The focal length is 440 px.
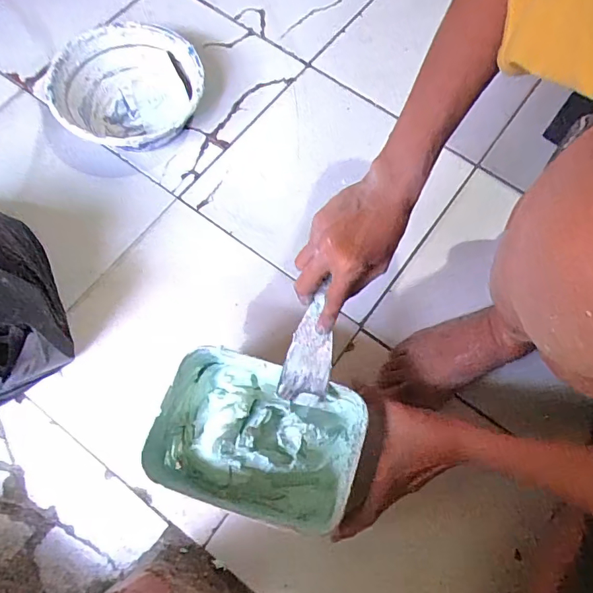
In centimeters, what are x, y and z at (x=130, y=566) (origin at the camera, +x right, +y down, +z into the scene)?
(-16.9, 27.6, 45.1)

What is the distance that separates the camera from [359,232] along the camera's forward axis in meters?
0.373

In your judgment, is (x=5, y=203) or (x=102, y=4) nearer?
(x=5, y=203)

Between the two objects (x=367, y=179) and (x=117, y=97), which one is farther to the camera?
(x=117, y=97)

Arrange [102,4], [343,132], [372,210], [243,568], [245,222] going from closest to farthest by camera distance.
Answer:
[372,210] < [243,568] < [245,222] < [343,132] < [102,4]

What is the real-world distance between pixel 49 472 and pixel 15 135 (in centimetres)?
45.0

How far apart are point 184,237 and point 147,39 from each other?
289mm

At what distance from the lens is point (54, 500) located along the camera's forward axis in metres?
0.473

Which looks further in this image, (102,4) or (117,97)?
(102,4)

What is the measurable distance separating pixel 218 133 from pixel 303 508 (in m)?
0.498

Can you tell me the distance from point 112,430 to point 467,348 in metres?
0.409

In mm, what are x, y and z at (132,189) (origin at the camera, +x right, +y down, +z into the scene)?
(-222, -145, 600)

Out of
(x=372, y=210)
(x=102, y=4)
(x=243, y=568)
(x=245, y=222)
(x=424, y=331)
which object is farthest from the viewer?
(x=102, y=4)

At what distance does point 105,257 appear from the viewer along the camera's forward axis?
0.585 meters

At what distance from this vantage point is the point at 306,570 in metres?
0.460

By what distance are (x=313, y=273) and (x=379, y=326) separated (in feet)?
0.644

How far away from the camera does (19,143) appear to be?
610 millimetres

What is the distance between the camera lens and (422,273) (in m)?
0.569

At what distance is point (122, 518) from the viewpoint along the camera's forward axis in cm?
47.0

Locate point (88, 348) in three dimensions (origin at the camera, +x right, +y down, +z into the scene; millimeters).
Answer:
(-249, 62, 530)

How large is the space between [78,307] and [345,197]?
14.12 inches

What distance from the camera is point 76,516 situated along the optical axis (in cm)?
46.9

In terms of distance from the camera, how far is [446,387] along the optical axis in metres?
0.492
